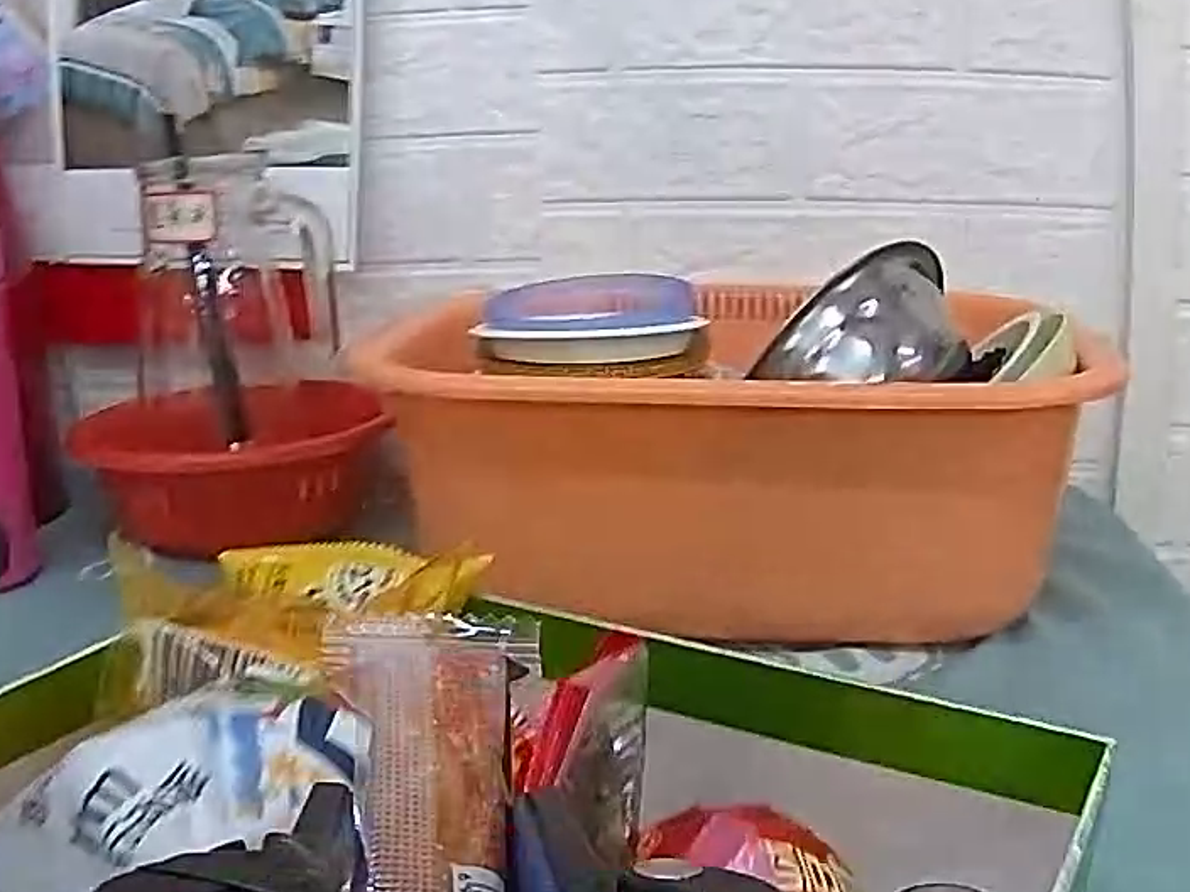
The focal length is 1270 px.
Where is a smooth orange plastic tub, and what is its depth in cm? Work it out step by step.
Location: (646, 500)
Endpoints: (404, 456), (1062, 494)
Size in the image = sqrt((1062 - 404)^2 + (494 - 456)^2) = 659 px
Actual size: about 26.4 cm
Depth = focal length * actual size / size in the image = 1270 * 26.4 / 659 = 50.9 cm
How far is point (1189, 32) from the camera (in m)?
0.574
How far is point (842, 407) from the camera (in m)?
0.418
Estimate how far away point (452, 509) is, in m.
0.512
